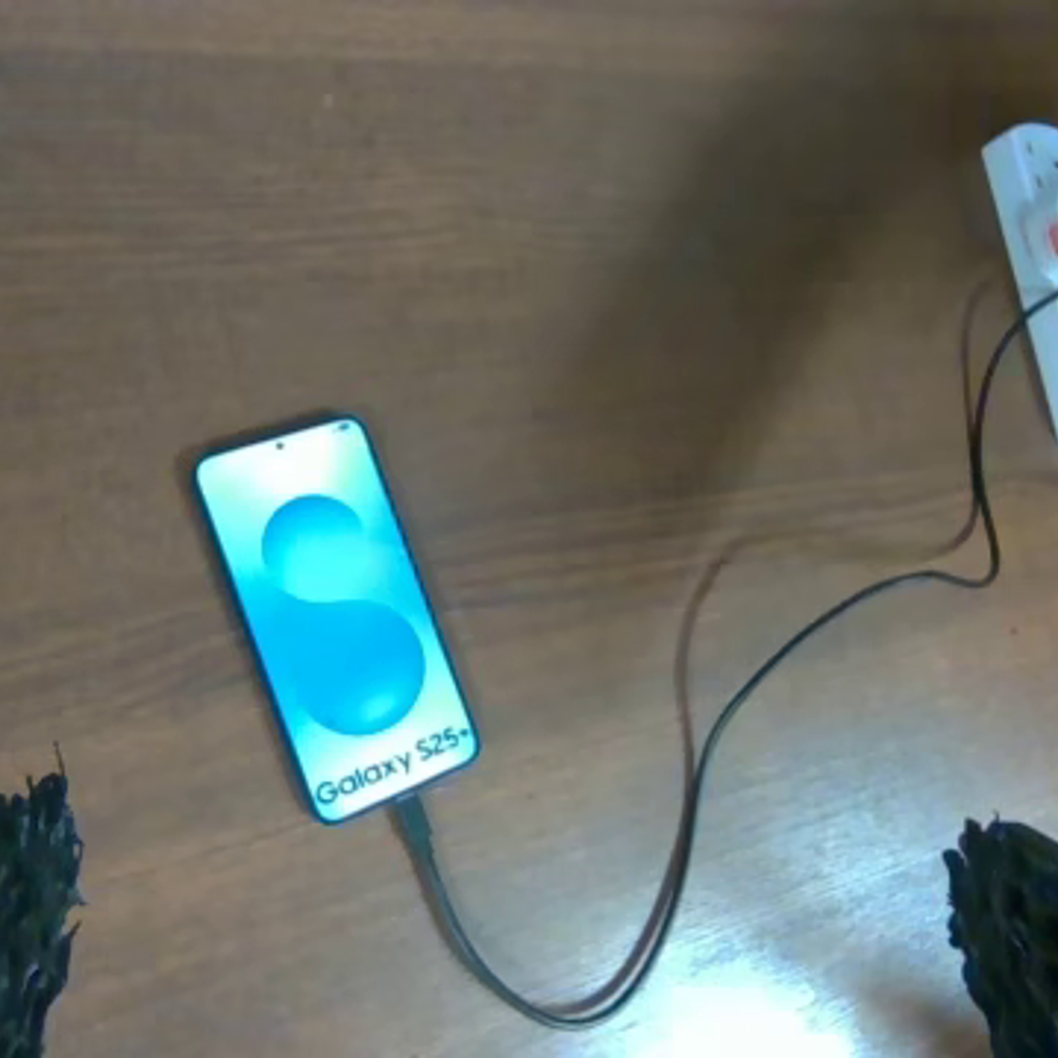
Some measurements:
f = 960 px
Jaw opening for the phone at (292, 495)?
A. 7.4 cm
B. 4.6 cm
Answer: A
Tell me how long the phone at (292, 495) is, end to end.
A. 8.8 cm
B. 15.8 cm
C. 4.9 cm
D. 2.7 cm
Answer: B
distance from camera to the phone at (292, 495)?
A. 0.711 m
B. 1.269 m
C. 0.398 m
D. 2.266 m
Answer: C
